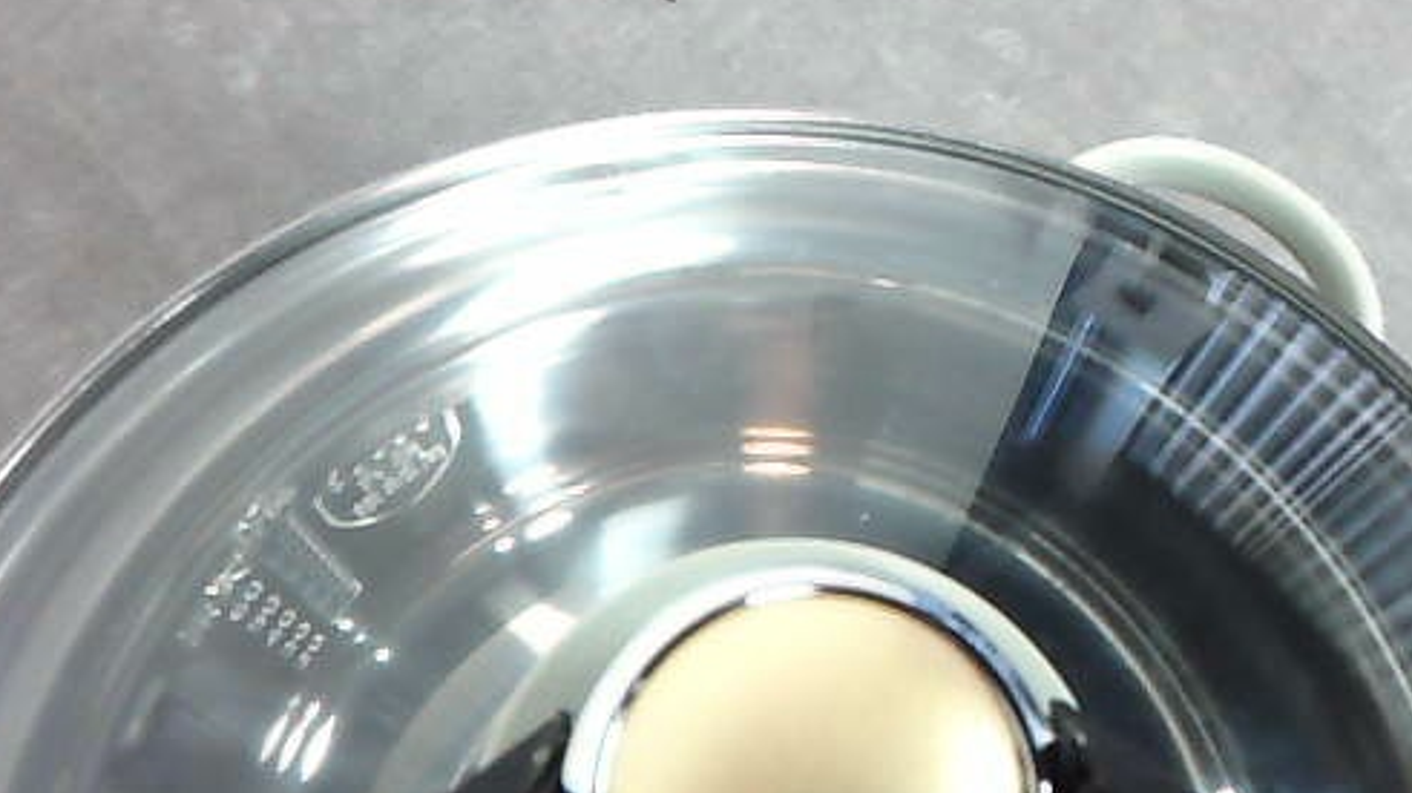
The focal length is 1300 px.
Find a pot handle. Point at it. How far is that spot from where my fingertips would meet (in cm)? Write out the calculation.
Where the fingertips would meet: pixel (811, 750), depth ≈ 13.3 cm
Pot handle: pixel (1252, 199), depth ≈ 24.3 cm
Forward = object depth - fingertip depth = 24.3 - 13.3 = 11.0 cm
Right of the fingertips ≈ 8.2 cm
Down from the fingertips ≈ -8.0 cm
Distance = sqrt(forward^2 + right^2 + down^2) = sqrt(11.0^2 + 8.2^2 + (-8.0)^2) = 15.9 cm
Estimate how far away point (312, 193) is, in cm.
36.0
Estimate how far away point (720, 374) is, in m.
0.23
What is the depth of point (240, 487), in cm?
19.9
